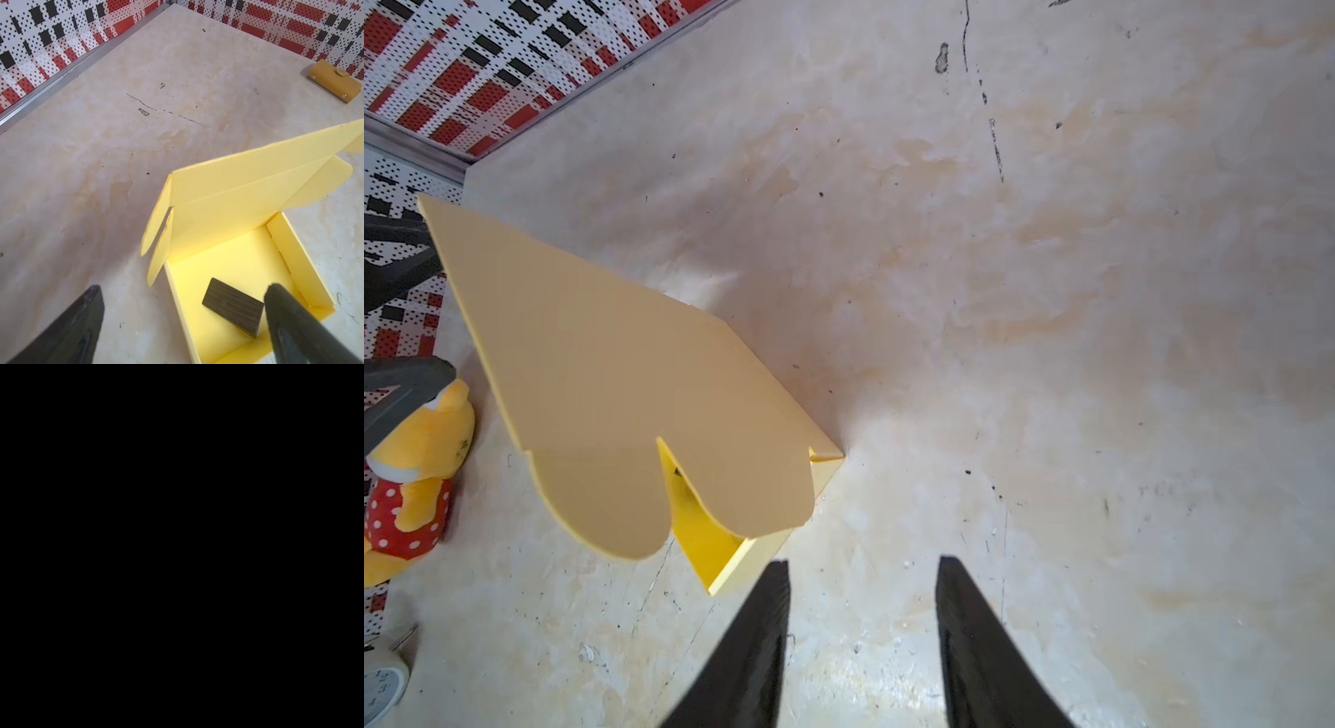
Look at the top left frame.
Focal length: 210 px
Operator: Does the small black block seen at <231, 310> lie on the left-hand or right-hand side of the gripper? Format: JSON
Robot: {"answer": "right"}
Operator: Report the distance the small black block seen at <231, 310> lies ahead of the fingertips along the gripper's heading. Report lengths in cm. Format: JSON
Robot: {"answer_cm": 7.7}
